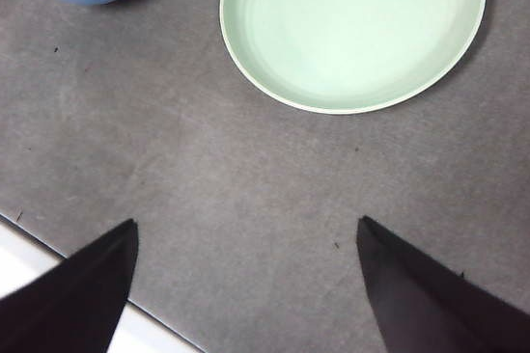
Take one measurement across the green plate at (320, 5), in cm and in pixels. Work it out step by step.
Actual size ≈ 19.9 cm
Endpoints: (220, 5), (484, 5)
Apparent size = 484 - 220 = 264 px
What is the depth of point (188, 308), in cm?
32.1
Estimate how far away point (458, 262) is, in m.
0.290
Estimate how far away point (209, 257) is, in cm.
32.8
